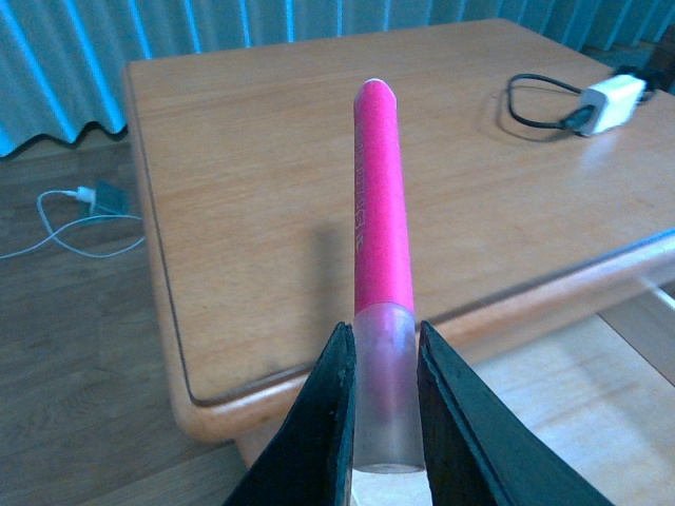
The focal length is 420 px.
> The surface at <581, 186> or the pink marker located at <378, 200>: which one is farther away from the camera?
the surface at <581, 186>
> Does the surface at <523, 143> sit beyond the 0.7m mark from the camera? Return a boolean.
false
